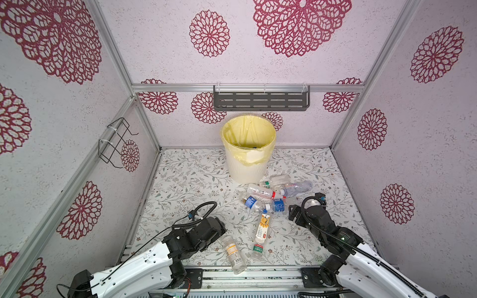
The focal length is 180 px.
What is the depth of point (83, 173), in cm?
63.5
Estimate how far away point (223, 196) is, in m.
1.005
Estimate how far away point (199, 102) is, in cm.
102.7
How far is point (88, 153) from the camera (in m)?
0.697
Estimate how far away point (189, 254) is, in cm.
55.3
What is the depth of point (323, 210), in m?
0.585
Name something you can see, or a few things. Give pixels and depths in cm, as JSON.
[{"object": "clear green-cap bottle", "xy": [286, 179], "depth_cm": 106.5}, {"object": "white red-cap bottle", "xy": [262, 190], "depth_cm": 95.8}, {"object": "yellow plastic bin liner", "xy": [249, 139], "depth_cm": 107.9}]
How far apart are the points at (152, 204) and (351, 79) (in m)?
1.209
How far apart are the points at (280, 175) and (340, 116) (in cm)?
50.6
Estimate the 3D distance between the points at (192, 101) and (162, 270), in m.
0.813
